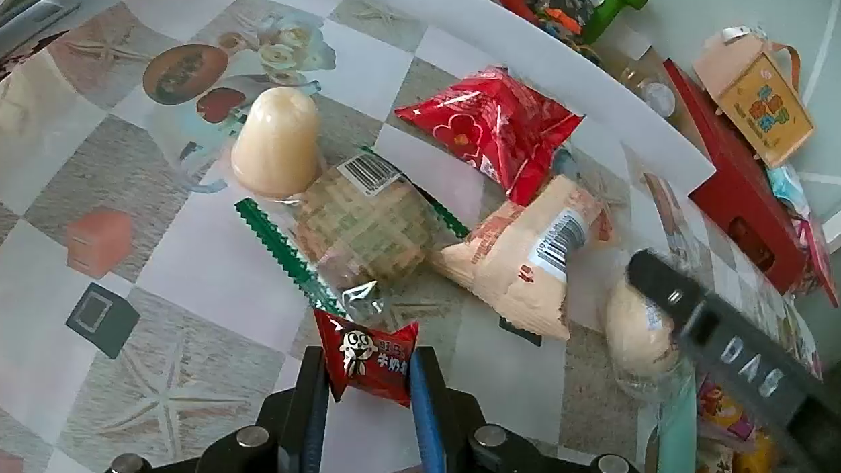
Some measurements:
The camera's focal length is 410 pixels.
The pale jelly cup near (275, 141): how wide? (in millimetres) 33
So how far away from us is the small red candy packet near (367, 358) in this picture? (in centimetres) 11.2
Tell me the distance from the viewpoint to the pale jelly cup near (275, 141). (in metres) 0.148
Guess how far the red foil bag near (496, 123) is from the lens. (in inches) 7.0
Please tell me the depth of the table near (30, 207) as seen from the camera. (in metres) 0.127
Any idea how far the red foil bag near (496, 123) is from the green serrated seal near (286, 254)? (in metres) 0.112
